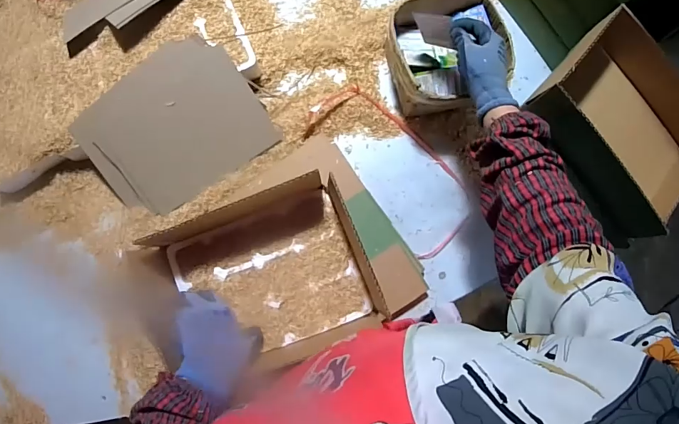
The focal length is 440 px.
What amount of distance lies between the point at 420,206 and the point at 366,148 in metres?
0.130

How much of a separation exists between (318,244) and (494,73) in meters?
0.316

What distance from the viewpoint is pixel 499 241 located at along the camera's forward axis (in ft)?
1.531

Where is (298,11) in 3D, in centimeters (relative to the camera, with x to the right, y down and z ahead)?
(-7.2, -36.3, 73.2)

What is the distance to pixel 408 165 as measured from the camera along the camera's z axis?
71.6 centimetres

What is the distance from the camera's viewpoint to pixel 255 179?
68.6cm

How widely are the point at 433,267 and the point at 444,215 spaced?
87 millimetres

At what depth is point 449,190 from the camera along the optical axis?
711mm

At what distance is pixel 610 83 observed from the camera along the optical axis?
544mm

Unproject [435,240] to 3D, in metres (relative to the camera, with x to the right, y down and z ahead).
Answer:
(0.155, 0.048, 0.697)

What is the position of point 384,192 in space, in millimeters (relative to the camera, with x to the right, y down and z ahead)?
(73, -31, 708)

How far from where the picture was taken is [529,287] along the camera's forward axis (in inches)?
14.93

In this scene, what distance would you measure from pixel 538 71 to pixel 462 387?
0.650 metres

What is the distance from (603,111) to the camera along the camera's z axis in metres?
0.543

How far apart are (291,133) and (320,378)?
0.425m

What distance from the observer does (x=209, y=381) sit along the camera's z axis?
432 millimetres

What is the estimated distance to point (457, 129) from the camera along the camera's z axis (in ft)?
2.304
